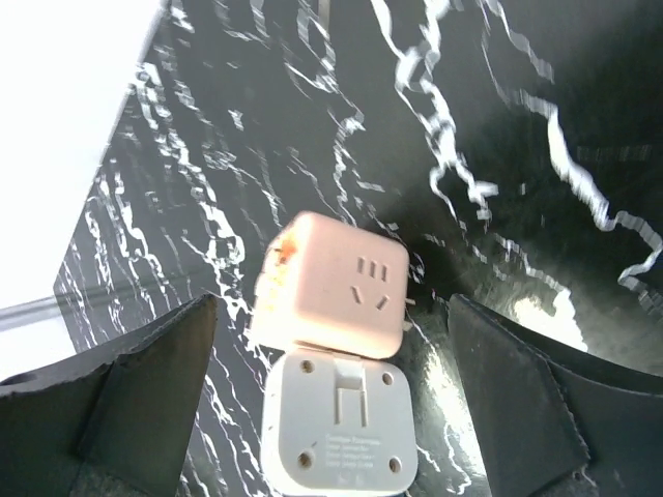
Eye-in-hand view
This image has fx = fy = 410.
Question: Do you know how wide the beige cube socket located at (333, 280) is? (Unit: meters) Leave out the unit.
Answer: 0.07

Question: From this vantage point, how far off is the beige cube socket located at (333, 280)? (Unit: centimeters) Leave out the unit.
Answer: 18

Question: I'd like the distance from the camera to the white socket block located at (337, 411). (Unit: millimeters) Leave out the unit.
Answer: 165

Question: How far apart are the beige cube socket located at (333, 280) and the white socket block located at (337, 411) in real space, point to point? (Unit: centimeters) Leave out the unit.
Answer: 5

